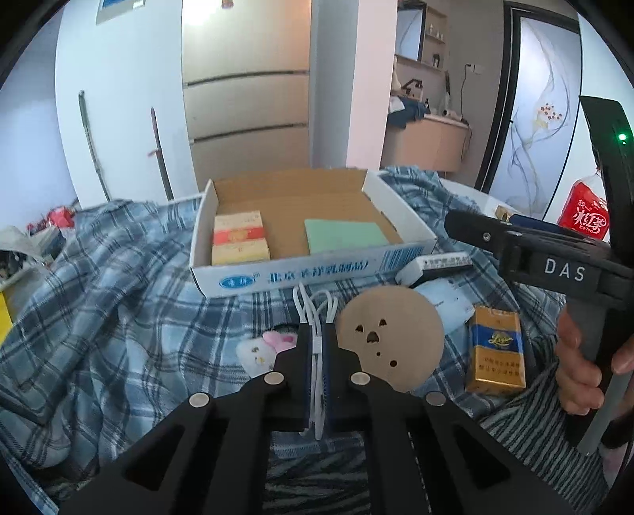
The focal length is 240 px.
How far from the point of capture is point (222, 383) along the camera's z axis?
0.491ft

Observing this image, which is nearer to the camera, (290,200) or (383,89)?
(290,200)

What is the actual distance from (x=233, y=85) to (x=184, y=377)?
0.996 metres

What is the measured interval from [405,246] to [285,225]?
0.150 meters

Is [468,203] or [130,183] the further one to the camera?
[130,183]

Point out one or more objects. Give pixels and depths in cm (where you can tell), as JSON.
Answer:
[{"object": "black-and-white box", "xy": [436, 266], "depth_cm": 19.5}, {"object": "bundled white cable", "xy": [314, 305]}, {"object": "blue-gold cigarette pack", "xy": [497, 349], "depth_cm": 15.4}, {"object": "red-banded pack", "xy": [238, 238], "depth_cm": 23.9}, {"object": "open cardboard box", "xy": [301, 274], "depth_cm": 21.6}, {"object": "pink bow", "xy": [280, 340], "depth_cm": 16.1}]

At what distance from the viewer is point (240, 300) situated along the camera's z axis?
0.210 metres

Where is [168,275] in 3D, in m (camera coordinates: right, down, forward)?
(-0.158, 0.009, 0.224)

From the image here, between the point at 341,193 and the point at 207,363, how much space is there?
30.5 cm

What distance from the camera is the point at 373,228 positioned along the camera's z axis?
0.992ft

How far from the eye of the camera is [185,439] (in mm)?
46

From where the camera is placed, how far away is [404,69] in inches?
50.45

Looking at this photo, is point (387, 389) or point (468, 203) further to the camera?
point (468, 203)

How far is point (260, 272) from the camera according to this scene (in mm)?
201

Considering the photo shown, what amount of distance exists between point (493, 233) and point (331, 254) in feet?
0.434

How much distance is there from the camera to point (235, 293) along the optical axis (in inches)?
8.32

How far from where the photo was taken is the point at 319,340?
11.3 cm

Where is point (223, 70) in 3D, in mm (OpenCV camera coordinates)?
(-357, -752, 649)
